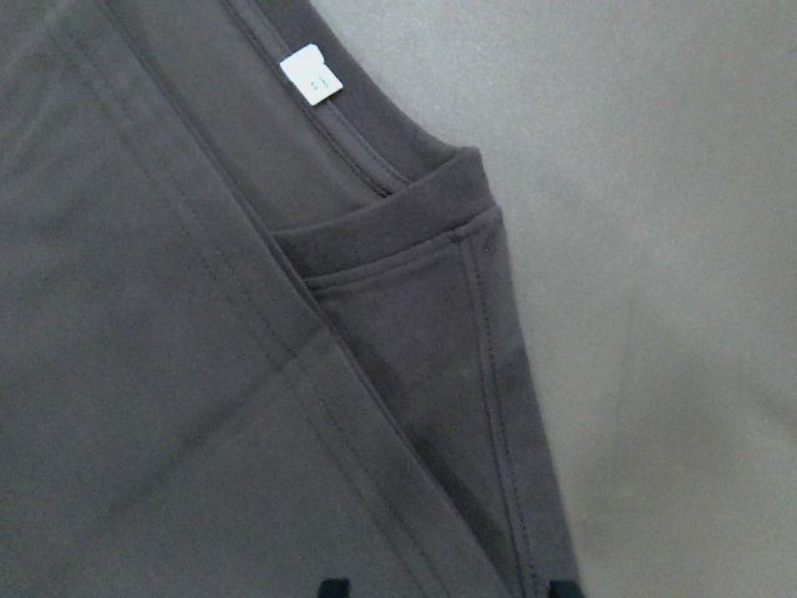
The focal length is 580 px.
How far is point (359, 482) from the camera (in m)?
0.177
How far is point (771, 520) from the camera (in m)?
0.157
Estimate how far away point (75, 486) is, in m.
0.192
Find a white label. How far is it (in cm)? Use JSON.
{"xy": [303, 67], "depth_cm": 19.0}
